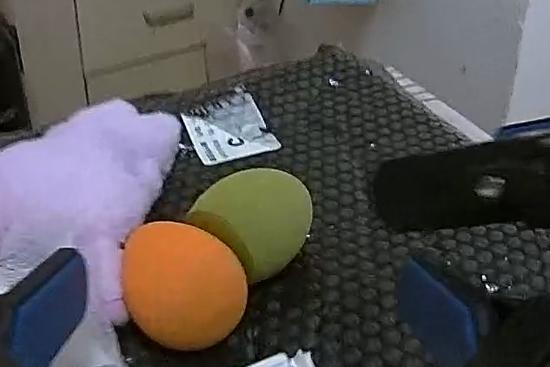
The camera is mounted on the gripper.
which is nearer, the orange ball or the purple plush The orange ball sits closer.
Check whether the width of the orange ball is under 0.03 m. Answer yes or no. No
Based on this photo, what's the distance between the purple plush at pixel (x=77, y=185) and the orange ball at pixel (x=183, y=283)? Close to 0.065 m.
